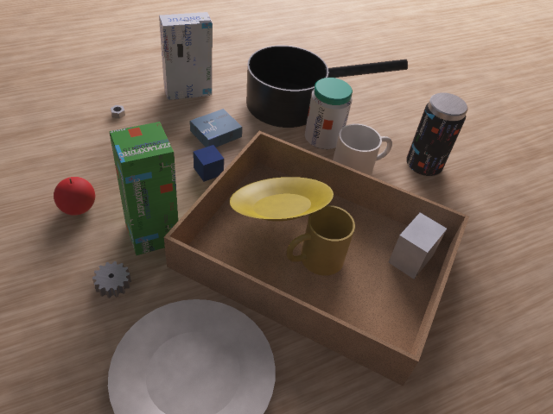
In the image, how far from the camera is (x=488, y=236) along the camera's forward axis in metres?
0.952

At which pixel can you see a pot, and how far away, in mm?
[295, 75], 1198 mm

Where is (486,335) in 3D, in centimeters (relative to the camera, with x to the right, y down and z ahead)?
(32.3, 19.9, 81.0)

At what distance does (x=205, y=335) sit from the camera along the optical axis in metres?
0.761

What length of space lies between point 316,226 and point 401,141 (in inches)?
14.26

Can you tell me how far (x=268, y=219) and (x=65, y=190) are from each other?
33.6 centimetres

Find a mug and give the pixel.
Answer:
(363, 142)

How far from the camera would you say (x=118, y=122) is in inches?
42.02

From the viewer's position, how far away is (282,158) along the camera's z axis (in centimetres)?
98.4

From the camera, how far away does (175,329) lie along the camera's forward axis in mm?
759

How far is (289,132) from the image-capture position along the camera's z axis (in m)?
1.099

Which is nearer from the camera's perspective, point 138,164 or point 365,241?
point 138,164

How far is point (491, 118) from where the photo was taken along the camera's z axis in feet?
3.944

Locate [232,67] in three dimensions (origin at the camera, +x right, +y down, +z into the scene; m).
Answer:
(-0.105, -0.330, 1.241)

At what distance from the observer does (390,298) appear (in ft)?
2.743

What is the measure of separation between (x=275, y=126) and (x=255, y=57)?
158mm

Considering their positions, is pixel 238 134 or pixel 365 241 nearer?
pixel 365 241

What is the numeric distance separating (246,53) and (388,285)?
716 mm

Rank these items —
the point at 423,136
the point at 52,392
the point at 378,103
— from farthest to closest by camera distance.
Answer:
the point at 378,103 > the point at 423,136 > the point at 52,392
